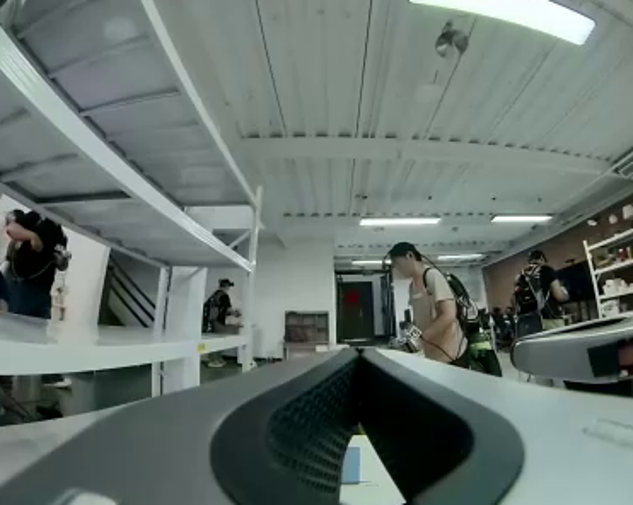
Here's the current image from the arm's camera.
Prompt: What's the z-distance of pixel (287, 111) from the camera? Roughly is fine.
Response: Approximately 2.0 m.

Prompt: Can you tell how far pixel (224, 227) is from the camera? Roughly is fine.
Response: It's about 4.1 m away.

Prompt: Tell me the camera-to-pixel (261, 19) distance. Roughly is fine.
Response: 1.2 m from the camera.

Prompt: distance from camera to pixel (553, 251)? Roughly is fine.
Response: It's about 3.7 m away.

